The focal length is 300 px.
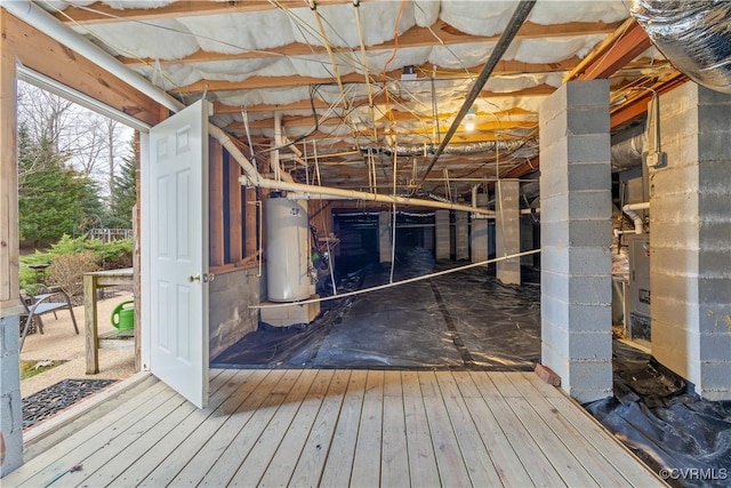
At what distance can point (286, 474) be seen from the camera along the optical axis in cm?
130

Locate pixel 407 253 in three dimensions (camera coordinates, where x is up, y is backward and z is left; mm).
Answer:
(-317, -10438, -1447)

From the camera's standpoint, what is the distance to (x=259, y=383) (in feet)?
6.98

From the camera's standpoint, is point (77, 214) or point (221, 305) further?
point (77, 214)

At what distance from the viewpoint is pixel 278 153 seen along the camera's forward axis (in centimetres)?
328

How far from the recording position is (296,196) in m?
3.77

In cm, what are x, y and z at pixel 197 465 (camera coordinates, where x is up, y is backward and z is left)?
(-100, -136, 76)

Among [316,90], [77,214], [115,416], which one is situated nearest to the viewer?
[115,416]

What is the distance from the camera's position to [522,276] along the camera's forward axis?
6.48 meters

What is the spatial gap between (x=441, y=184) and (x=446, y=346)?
4691 mm

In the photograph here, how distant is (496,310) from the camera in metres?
4.03

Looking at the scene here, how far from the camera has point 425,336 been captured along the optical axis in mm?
3176

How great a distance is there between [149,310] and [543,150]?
3.23 meters

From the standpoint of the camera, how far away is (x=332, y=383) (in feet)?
6.93

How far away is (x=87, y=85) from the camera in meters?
1.86

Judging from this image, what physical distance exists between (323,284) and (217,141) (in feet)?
13.2

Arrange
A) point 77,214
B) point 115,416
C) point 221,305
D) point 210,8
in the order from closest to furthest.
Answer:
point 210,8
point 115,416
point 221,305
point 77,214

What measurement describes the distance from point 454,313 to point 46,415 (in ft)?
13.2

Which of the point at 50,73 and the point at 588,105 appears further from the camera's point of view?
the point at 588,105

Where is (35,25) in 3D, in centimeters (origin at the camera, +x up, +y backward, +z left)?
(101, -139, 153)

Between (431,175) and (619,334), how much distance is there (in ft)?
11.9

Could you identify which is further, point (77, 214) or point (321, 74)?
point (77, 214)

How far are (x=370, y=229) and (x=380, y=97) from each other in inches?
403
